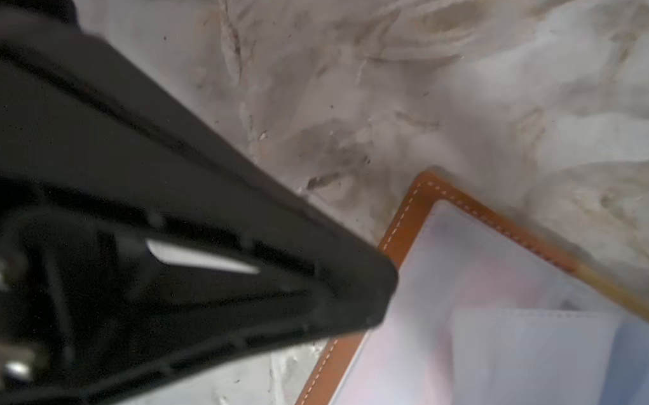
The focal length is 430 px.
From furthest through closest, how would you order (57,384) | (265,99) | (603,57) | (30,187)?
(265,99), (603,57), (57,384), (30,187)

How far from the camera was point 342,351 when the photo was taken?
0.160 m

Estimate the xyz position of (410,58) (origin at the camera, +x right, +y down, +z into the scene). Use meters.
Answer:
(0.033, -0.050, 0.158)

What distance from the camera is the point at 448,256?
0.466 ft

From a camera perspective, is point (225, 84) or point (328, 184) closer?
point (328, 184)

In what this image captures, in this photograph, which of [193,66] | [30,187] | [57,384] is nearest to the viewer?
[30,187]

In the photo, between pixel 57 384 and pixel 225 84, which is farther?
pixel 225 84

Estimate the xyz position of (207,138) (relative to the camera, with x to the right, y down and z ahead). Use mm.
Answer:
(-22, -12, 90)

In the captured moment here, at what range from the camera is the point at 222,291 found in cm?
10.3

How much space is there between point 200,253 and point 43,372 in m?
0.039

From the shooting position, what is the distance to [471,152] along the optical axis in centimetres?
14.1

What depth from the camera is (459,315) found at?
13.7 cm

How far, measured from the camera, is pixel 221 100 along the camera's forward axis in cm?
20.6

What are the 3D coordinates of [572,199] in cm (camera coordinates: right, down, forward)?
(7.7, -0.1, 12.3)

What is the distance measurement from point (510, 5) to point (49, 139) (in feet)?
0.444

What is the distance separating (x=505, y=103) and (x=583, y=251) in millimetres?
51

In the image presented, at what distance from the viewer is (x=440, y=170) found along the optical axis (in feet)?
0.481

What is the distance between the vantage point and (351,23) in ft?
0.567

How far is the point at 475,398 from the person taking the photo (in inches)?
5.17

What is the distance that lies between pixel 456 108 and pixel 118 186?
0.112 metres

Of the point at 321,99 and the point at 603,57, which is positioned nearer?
the point at 603,57

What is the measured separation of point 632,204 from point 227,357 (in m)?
0.117
